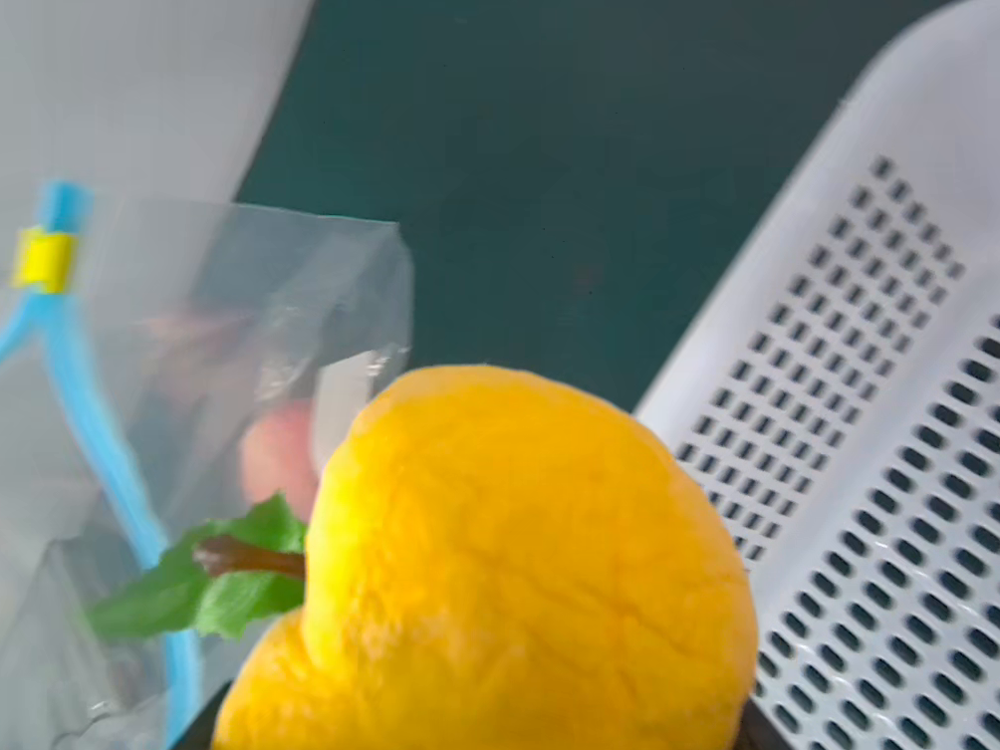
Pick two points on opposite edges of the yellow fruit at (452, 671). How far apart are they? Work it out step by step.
Actual size ≈ 5.4 cm
Opposite edges: (270, 630), (733, 736)
Size in the image = √((733 − 270)² + (736 − 630)²) = 475 px
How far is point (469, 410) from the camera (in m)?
0.080
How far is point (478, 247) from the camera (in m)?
0.432
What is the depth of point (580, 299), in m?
0.376
